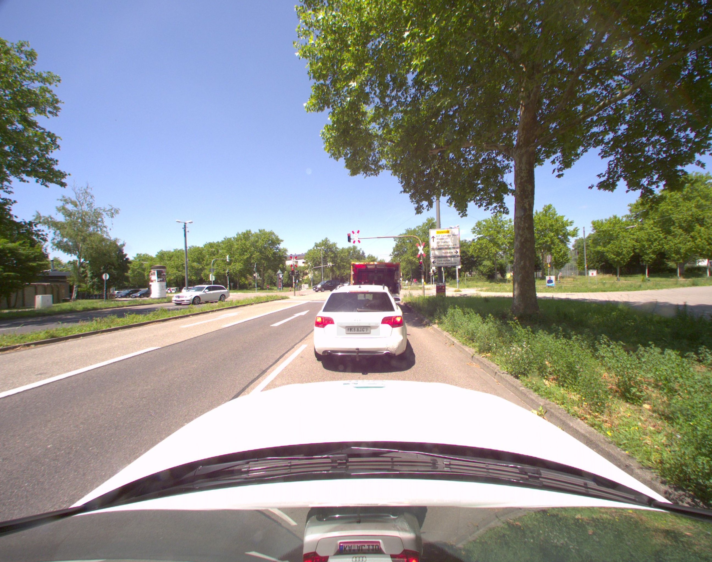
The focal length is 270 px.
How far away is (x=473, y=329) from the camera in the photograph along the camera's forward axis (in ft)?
17.6

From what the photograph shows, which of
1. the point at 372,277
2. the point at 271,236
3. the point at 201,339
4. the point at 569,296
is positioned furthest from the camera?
the point at 271,236

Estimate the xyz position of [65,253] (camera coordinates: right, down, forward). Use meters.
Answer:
(-32.73, -2.88, 29.54)

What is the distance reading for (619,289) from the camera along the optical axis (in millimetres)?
20026

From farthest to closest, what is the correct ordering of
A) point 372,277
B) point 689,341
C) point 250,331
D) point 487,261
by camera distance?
point 487,261, point 372,277, point 250,331, point 689,341

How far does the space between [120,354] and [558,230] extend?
5847 cm

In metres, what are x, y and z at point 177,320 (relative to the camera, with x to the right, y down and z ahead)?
(-8.10, 1.76, 11.74)

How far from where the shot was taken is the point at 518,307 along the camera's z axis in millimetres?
7879

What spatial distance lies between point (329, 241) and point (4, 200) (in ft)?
217

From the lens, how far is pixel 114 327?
9205 millimetres

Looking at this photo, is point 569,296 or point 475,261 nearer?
point 569,296

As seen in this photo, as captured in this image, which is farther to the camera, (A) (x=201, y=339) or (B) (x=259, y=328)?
(B) (x=259, y=328)

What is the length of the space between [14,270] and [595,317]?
39667 mm

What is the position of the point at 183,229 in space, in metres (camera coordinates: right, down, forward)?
(-25.06, -6.91, 37.50)

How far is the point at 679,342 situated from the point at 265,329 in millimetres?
9888

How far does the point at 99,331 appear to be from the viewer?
336 inches

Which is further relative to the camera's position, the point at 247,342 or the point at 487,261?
the point at 487,261

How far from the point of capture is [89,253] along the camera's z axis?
30.1 meters

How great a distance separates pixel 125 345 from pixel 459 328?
27.0 feet

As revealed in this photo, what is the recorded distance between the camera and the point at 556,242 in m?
47.8

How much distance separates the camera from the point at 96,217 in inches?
1216

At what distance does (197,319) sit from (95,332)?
3390 millimetres

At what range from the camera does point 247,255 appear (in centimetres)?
6696
